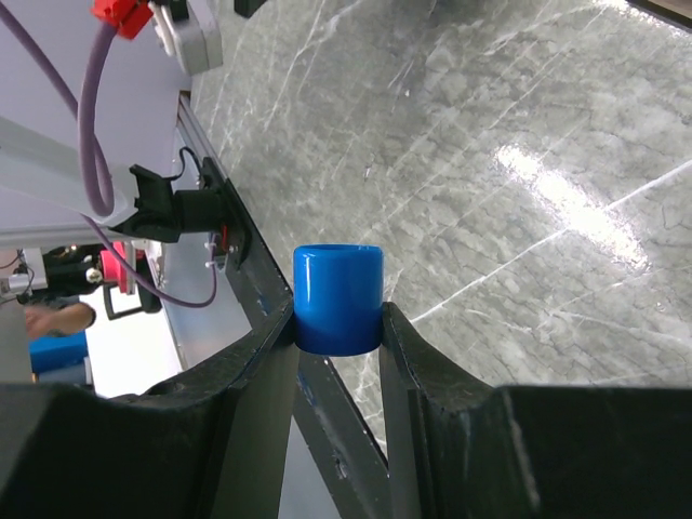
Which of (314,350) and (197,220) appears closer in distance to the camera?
(314,350)

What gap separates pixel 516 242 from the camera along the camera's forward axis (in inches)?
9.43

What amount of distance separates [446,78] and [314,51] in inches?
6.91

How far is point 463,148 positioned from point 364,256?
170mm

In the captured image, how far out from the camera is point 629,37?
184 millimetres

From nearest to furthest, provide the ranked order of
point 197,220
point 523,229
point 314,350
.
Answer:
point 314,350
point 523,229
point 197,220

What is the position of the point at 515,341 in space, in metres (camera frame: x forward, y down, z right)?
(0.246, 0.049, 0.094)

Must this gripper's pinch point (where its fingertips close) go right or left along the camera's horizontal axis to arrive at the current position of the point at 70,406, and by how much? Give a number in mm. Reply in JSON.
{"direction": "left", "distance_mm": 17}

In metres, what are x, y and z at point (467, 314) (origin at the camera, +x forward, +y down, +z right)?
(0.274, 0.037, 0.073)

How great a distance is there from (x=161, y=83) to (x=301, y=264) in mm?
773

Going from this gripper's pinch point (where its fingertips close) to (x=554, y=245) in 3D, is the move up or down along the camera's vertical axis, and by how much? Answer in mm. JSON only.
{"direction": "up", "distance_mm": 24}

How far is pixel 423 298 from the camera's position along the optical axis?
30.6cm

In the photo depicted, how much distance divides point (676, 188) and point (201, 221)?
1.777 feet

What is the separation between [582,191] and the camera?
0.21 m

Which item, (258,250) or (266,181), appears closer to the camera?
(266,181)

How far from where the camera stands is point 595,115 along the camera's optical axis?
198 mm

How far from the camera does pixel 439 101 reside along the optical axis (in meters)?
0.28

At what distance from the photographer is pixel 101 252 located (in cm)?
144.5

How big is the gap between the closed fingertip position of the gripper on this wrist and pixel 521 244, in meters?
0.14

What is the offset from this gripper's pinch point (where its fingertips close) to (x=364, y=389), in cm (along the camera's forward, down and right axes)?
(23.0, 10.0, 1.5)

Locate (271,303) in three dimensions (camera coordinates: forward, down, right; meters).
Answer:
(0.521, 0.056, -0.100)

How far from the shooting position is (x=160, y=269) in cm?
107.0

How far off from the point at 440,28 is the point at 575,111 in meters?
0.11

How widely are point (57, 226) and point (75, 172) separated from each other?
1.525ft

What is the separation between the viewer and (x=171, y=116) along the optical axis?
2.632ft

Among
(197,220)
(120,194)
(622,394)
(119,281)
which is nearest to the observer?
(622,394)

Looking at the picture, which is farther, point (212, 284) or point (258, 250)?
point (212, 284)
